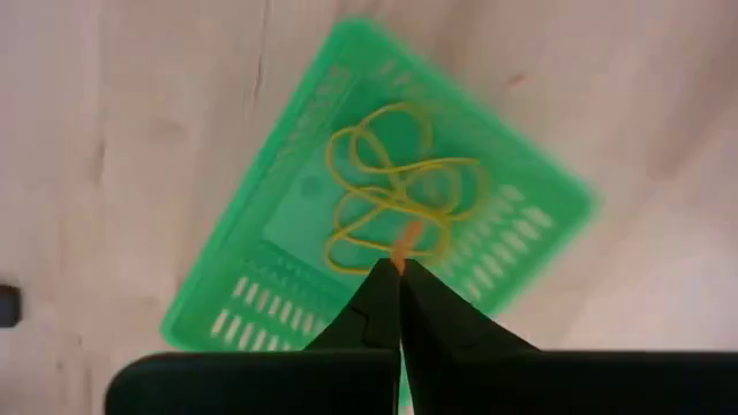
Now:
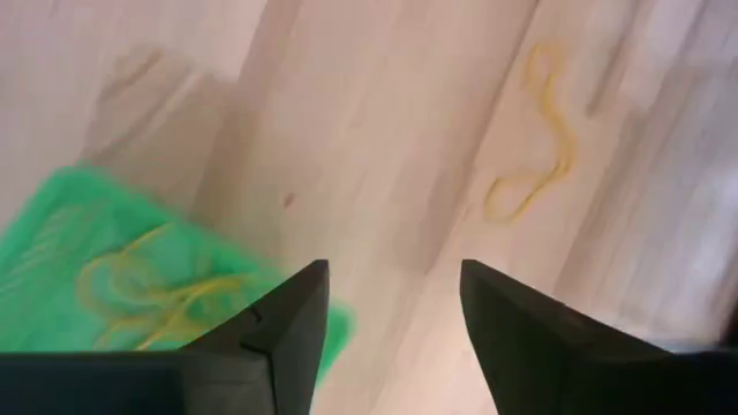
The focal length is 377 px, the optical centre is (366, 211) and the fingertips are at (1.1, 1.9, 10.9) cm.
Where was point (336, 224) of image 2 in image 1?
[557, 110]
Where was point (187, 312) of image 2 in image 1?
[408, 191]
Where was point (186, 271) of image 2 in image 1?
[409, 150]
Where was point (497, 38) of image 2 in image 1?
out of view
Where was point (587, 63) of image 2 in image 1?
out of view
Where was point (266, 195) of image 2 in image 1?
[490, 74]
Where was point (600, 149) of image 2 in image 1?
out of view
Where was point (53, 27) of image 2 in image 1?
out of view
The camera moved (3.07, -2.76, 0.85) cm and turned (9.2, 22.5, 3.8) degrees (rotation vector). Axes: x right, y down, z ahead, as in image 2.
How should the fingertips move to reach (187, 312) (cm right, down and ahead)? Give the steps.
Same point in image 1: (408, 191)
Lens distortion: small
Corrected for the turn = (408, 191) rotated by (-9.2, -22.5, -3.8) degrees = (257, 255)
Parallax in x = 257 - 187 = 70 px
Pixels from centre = 257 - 366 = -109 px
Depth = (focal length * move right - pixels from centre * move ahead) / parallax = (377 * 3.07 - (-109) * 0.85) / 70 = (1157.39 - (-92.65)) / 70 = 1250.04 / 70 = 17.9 cm
Right of the camera = (x - centre x) * depth / focal length = (187 - 366) * 17.9 / 377 = -8.5 cm
Down from the camera = (y - centre y) * depth / focal length = (312 - 211) * 17.9 / 377 = 4.8 cm
From the fingertips = (right, down, depth) - fingertips = (-8.5, 4.8, 17.9) - (1.1, 1.9, 10.9) = (-9.6, 2.9, 7.0) cm
Would closing now pinch that exact spot? no
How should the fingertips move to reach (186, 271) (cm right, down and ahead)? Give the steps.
Same point in image 1: (409, 150)
Lens distortion: small
Corrected for the turn = (409, 150) rotated by (-9.2, -22.5, -3.8) degrees = (256, 213)
Parallax in x = 256 - 186 = 70 px
Pixels from centre = 256 - 366 = -110 px
Depth = (focal length * move right - pixels from centre * move ahead) / parallax = (377 * 3.07 - (-110) * 0.85) / 70 = (1157.39 - (-93.5)) / 70 = 1250.89 / 70 = 17.9 cm
Right of the camera = (x - centre x) * depth / focal length = (186 - 366) * 17.9 / 377 = -8.5 cm
Down from the camera = (y - centre y) * depth / focal length = (271 - 211) * 17.9 / 377 = 2.8 cm
From the fingertips = (right, down, depth) - fingertips = (-8.5, 2.8, 17.9) - (1.1, 1.9, 10.9) = (-9.6, 0.9, 7.0) cm
Would closing now pinch that exact spot? no
